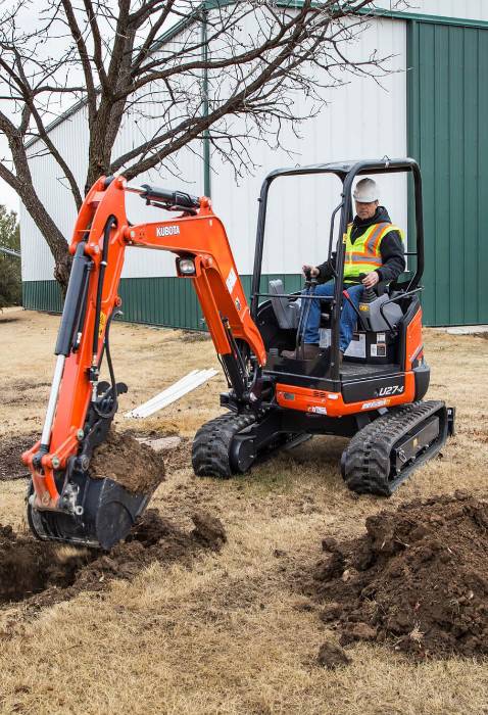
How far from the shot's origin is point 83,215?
481 centimetres

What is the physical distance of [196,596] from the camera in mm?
4605

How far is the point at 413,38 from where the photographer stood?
742 inches

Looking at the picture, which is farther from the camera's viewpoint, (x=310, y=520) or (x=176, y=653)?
(x=310, y=520)

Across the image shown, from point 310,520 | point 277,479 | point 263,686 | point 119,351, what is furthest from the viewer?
point 119,351

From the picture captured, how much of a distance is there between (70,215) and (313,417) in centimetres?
2411

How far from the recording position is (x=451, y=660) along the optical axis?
3.83 meters

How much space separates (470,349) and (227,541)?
1162cm

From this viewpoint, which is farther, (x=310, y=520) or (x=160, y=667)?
(x=310, y=520)

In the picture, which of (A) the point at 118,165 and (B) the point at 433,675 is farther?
(A) the point at 118,165

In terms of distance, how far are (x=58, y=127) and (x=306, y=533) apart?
2649cm

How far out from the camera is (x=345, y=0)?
6.71 meters

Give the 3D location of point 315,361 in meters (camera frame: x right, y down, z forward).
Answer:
(0.59, 0.03, 6.66)

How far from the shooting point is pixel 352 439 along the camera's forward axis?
6516 mm

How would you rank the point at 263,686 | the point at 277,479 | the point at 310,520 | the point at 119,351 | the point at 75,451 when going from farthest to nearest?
the point at 119,351
the point at 277,479
the point at 310,520
the point at 75,451
the point at 263,686

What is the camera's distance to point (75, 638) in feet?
13.3

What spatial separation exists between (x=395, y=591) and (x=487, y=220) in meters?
17.2

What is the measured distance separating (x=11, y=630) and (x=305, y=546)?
2033mm

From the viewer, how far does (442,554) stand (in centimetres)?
432

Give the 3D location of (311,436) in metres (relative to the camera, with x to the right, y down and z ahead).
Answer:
(0.70, 0.81, 8.34)

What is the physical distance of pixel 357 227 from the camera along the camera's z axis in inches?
278

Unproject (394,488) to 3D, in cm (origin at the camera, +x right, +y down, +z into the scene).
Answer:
(119, 104, 640)

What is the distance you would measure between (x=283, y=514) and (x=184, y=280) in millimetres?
14030
